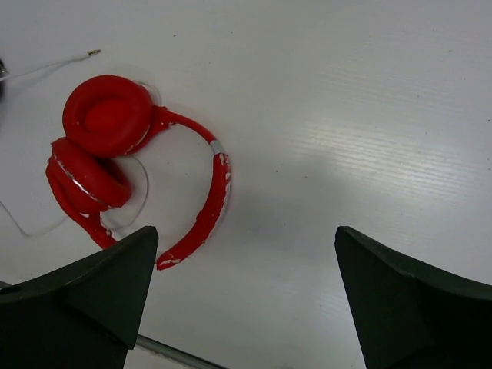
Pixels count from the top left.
The arm's lateral step to align the jaws with the red earcup at (108,111) is 0.140 m left.
The axial distance from the jaws to the red earcup at (108,111) is 0.178 m.
